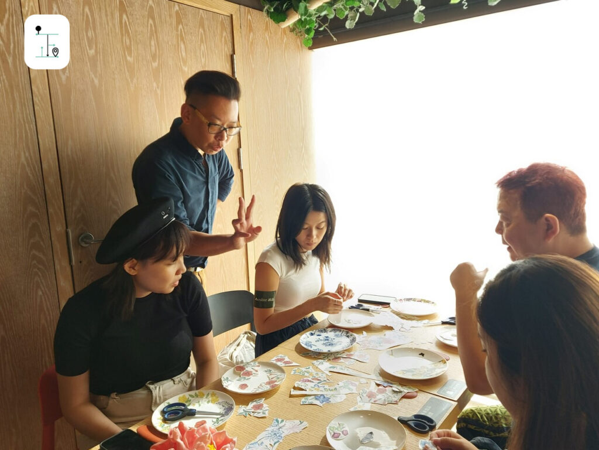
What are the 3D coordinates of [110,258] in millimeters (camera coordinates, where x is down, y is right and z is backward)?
(96, -551, -1221)

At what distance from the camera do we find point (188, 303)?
148 centimetres

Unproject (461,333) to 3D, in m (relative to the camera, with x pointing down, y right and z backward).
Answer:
(0.31, 0.47, -1.20)

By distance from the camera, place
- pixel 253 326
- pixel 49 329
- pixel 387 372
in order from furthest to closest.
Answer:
1. pixel 253 326
2. pixel 49 329
3. pixel 387 372

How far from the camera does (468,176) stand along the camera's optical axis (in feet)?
8.68

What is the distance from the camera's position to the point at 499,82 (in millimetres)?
2457

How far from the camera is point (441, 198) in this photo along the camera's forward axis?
2779 mm

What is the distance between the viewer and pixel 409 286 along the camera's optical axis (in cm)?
299

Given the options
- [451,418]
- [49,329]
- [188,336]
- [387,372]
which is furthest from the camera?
[49,329]

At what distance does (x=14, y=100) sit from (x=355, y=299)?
2379 mm

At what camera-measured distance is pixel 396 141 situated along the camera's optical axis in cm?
292

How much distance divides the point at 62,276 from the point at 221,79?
1.11 meters

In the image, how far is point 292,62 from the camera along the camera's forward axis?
9.80ft

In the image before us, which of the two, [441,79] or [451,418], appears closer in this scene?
[451,418]

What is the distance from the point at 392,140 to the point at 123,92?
5.77ft

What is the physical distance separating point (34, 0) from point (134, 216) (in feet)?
3.67

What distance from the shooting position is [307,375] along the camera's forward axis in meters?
1.26

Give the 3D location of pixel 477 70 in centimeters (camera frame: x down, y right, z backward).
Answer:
(-93, 107, -252)

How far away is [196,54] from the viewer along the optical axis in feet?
7.60

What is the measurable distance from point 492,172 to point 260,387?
2.04 meters

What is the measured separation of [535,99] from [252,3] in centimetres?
178

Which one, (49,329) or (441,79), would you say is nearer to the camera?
(49,329)

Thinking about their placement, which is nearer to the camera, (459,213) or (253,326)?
(253,326)
